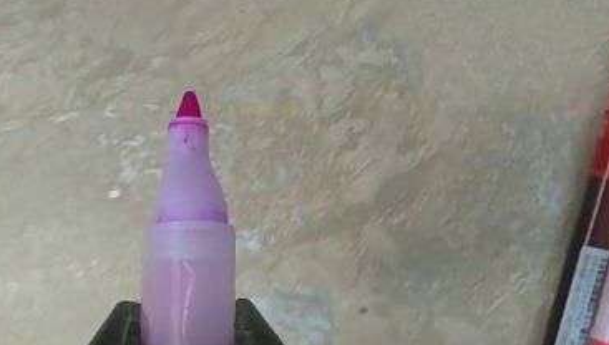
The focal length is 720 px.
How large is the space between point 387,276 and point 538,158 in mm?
50

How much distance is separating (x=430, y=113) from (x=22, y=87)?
0.120 m

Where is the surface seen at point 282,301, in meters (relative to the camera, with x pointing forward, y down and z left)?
(0.206, 0.037, 0.007)

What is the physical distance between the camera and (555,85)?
0.201m

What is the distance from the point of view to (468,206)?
203 mm

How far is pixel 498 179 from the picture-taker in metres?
0.202

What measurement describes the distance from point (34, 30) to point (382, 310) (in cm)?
13.1

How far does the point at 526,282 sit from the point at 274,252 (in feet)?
0.223

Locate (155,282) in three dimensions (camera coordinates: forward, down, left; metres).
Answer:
(0.125, 0.020, 0.027)

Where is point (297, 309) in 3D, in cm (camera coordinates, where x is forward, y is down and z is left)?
(20.6, 3.9, 0.2)

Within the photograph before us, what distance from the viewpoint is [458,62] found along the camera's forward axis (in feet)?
0.665

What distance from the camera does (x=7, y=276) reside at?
8.33 inches

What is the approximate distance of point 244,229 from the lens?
0.207 m

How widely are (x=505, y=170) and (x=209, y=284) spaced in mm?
106

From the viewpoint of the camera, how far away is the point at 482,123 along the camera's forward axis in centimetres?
20.2

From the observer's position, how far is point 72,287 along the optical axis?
21.0 cm

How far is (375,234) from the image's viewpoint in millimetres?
205

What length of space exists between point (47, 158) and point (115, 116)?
0.98 inches
